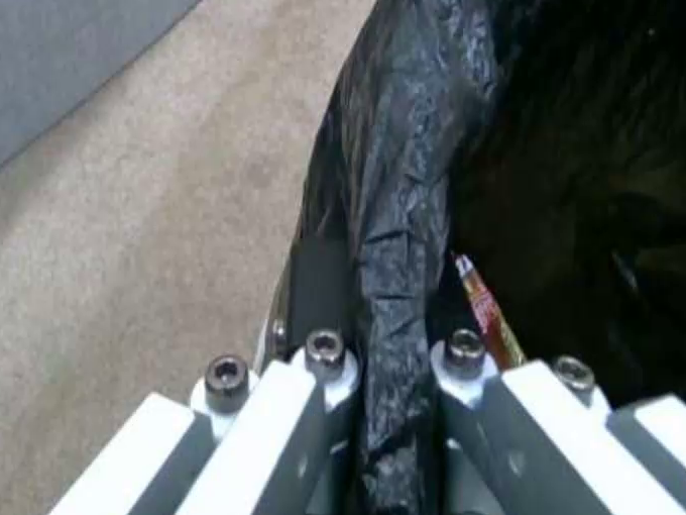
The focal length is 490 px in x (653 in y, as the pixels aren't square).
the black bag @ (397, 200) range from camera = 103 mm.
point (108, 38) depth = 538 mm.
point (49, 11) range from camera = 458 mm.
